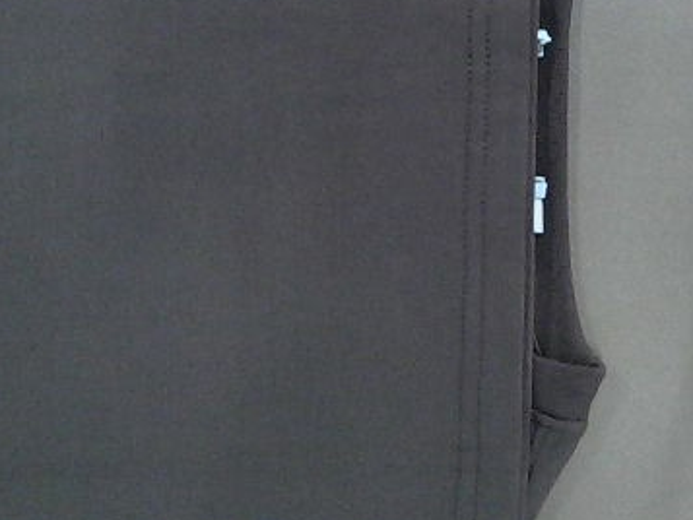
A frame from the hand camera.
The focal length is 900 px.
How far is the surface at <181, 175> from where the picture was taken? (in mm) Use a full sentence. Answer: In camera coordinates, the surface at <181, 175> has a depth of 315 millimeters.
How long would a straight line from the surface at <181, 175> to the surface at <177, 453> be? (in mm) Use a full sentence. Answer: In the real scene, the surface at <181, 175> and the surface at <177, 453> are separated by 94 millimeters, point to point.
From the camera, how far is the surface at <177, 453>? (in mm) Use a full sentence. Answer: In camera coordinates, the surface at <177, 453> has a depth of 316 millimeters.
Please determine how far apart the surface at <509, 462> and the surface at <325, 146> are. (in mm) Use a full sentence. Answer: As the crow flies, the surface at <509, 462> to the surface at <325, 146> is 121 millimeters.
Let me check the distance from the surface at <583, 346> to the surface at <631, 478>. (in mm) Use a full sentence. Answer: Taking depth into account, the surface at <583, 346> and the surface at <631, 478> are 45 millimeters apart.
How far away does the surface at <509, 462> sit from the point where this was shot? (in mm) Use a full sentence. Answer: The photo places the surface at <509, 462> at a depth of 293 millimeters.
